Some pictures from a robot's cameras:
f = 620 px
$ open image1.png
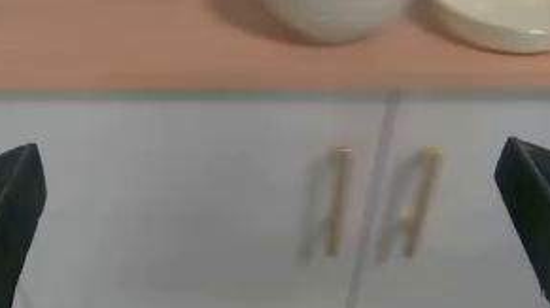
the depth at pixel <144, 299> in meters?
0.651
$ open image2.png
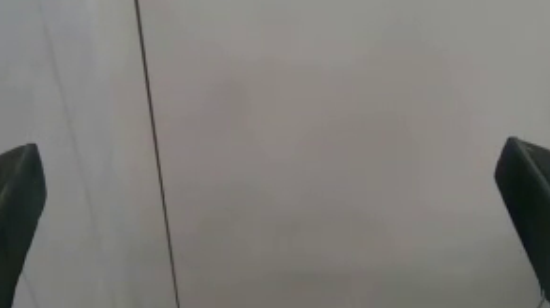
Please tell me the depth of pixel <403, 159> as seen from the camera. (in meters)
0.554
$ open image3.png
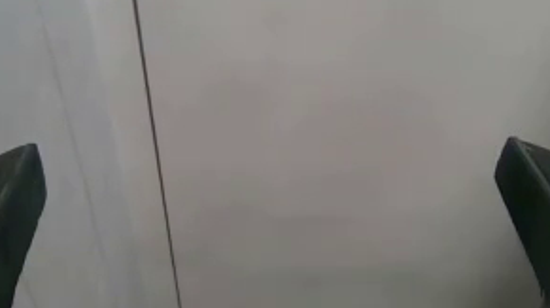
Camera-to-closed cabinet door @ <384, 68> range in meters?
0.494
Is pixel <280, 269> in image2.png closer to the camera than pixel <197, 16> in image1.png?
No.
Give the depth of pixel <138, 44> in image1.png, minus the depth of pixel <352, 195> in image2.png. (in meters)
-0.103
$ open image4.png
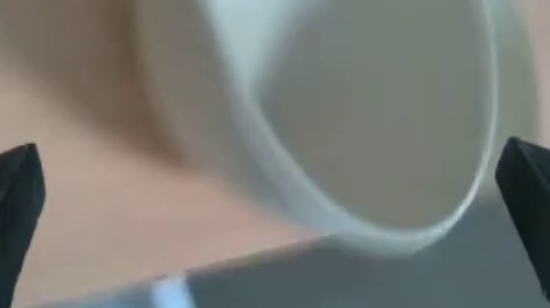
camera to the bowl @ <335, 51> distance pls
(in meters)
0.240
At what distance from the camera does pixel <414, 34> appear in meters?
0.241
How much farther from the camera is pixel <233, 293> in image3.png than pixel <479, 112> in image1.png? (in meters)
0.170
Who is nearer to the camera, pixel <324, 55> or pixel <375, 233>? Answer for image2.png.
pixel <324, 55>
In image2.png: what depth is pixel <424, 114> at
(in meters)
0.522
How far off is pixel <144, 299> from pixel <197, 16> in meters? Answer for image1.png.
0.311
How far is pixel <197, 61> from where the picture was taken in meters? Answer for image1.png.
0.462
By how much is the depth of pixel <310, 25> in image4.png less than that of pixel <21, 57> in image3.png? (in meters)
0.067
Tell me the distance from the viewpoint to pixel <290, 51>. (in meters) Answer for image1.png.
0.479
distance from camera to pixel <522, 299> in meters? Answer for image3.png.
0.713
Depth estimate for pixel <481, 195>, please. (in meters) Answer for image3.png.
0.593
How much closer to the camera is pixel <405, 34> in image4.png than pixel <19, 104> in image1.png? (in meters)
0.233
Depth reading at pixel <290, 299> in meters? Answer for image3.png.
0.690
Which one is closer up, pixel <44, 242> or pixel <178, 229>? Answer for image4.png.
pixel <44, 242>
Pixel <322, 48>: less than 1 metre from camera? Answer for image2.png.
Yes.
